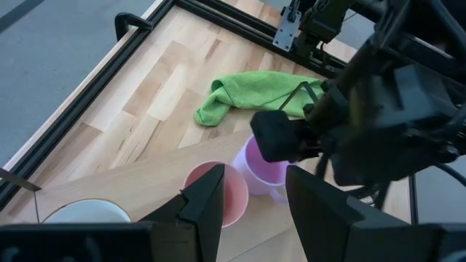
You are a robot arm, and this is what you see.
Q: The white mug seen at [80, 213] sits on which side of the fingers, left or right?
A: left
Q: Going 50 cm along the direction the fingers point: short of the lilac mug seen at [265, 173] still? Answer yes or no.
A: No
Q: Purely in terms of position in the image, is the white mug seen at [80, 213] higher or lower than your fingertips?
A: Lower
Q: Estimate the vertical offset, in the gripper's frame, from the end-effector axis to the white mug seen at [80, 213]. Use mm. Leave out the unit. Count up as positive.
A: -100
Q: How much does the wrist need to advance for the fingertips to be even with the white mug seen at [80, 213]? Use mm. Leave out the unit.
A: 95
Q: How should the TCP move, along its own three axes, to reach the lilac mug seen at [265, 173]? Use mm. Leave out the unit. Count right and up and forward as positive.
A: +36, -126, +224
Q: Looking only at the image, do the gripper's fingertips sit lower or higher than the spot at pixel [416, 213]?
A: Higher
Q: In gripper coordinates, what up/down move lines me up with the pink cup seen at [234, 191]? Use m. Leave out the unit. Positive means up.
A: -0.125
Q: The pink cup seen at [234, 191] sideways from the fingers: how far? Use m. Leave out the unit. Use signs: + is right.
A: -0.011
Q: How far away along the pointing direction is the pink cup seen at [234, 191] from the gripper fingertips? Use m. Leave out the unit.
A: 0.175
